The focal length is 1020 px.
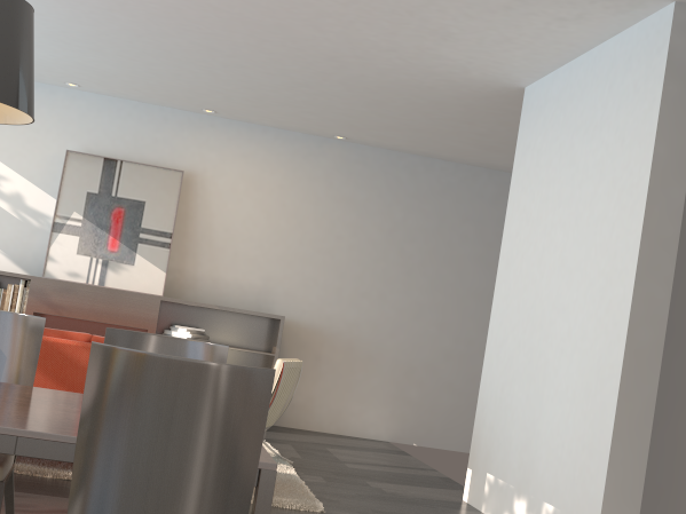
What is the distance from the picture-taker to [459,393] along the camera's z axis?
36.7ft

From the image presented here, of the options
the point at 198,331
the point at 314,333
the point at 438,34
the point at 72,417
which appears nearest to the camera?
the point at 72,417

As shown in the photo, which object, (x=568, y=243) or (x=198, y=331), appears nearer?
(x=568, y=243)

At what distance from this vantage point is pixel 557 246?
6.60m

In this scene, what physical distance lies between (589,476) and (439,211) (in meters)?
5.92

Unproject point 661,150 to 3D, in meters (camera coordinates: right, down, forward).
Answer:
(1.71, -0.57, 5.51)

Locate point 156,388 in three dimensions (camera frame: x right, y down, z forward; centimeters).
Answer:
(-45, 32, 245)

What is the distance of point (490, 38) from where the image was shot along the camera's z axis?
264 inches

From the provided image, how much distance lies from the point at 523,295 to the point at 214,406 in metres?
4.81

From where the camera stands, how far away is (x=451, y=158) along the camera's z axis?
11081mm

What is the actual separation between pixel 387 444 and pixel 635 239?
223 inches

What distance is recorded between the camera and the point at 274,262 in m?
10.9

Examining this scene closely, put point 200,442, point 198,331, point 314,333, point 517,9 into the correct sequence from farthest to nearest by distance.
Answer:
point 314,333 > point 198,331 > point 517,9 > point 200,442

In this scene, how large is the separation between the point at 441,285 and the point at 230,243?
2.36 meters

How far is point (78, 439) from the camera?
8.33 feet

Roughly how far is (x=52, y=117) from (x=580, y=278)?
641 centimetres

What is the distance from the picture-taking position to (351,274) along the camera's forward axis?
1101 centimetres

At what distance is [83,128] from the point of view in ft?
34.6

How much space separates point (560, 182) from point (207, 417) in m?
4.69

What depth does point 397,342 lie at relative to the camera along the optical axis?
36.3 ft

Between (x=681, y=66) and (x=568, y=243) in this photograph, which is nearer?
(x=681, y=66)

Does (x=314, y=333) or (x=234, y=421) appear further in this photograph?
(x=314, y=333)

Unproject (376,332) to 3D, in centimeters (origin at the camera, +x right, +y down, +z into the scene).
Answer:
(36, 82, 1103)
